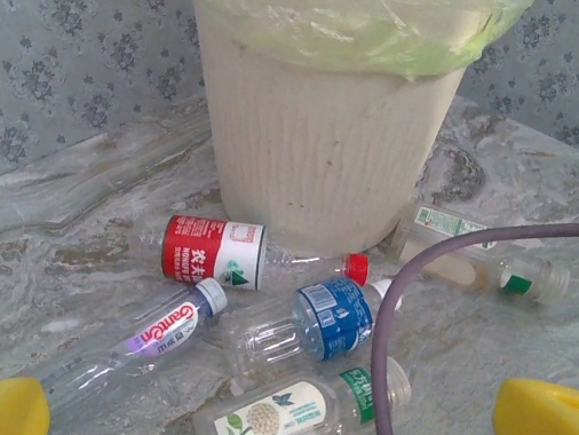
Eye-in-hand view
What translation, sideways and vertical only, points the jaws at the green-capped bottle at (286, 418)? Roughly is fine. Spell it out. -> right thirteen millimetres, down one hundred seventy-four millimetres
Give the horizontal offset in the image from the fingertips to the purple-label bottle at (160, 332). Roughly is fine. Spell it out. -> left eighty-six millimetres
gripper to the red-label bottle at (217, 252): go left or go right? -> left
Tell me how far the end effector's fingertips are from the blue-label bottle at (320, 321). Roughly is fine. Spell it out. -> two hundred seventy-three millimetres
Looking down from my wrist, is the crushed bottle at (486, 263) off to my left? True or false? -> false
